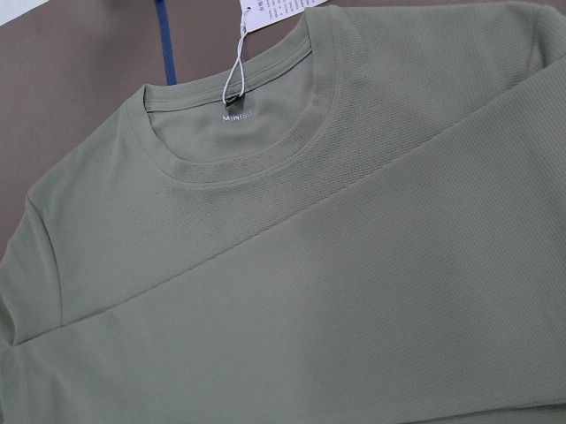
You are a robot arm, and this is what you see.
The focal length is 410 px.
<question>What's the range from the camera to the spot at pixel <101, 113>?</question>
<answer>~40.1cm</answer>
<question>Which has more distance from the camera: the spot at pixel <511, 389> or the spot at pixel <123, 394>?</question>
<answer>the spot at pixel <123, 394></answer>
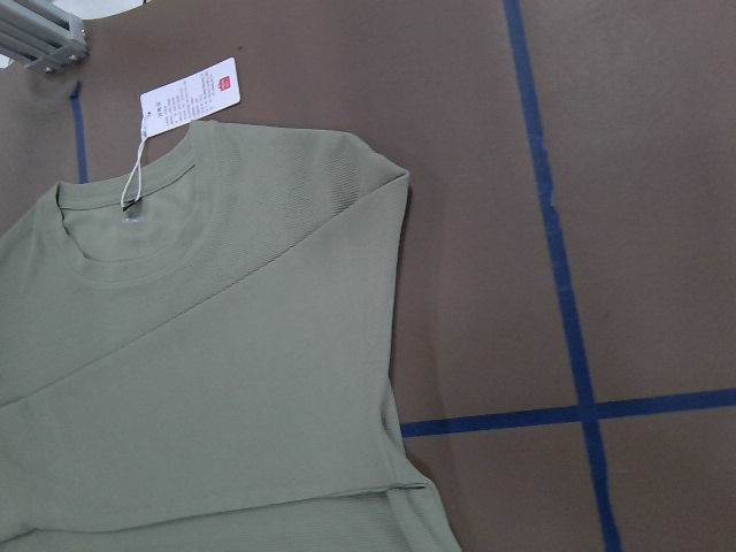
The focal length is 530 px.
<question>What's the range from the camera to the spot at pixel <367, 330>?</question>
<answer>~37.0cm</answer>
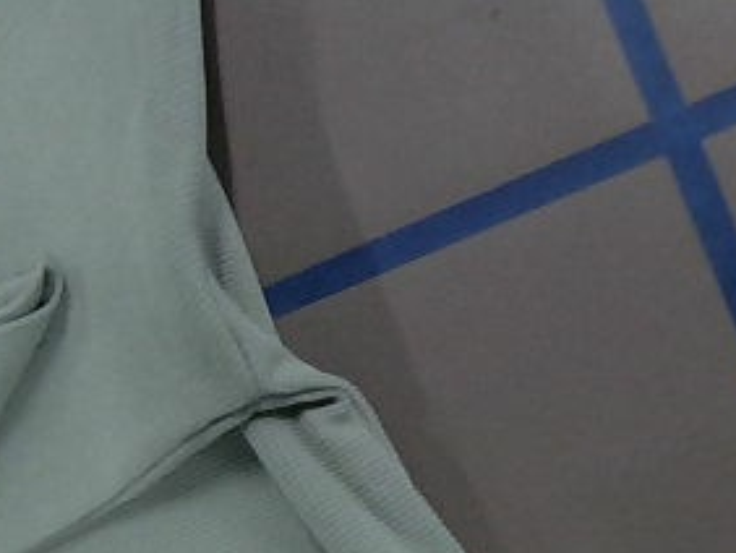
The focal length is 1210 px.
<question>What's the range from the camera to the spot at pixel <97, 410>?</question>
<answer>~34.9cm</answer>
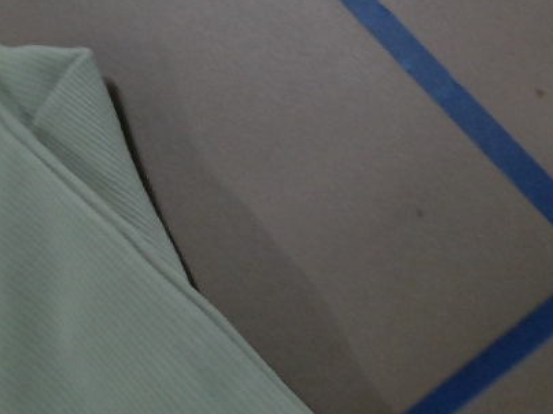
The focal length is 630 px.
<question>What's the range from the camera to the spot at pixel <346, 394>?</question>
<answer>~21.0cm</answer>
